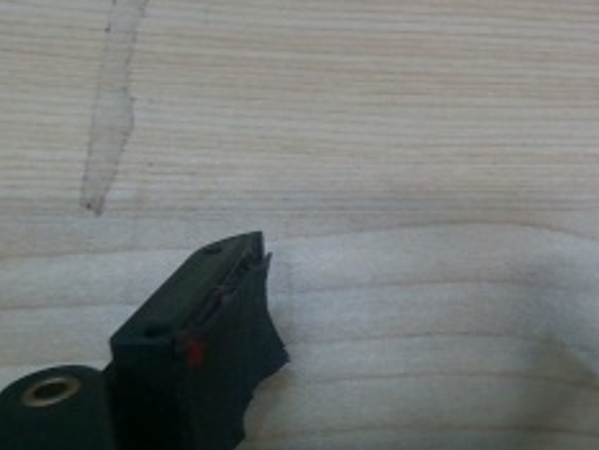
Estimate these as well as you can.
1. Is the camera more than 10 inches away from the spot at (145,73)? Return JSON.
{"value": false}
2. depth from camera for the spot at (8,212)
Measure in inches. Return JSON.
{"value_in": 5.6}
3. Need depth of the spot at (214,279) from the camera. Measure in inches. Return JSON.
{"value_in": 3.3}
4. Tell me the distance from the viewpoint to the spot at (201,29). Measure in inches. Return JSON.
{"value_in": 6.4}
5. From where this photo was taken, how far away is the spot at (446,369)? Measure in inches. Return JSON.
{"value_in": 4.6}
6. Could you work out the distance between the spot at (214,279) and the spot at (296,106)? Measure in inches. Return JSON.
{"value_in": 2.9}
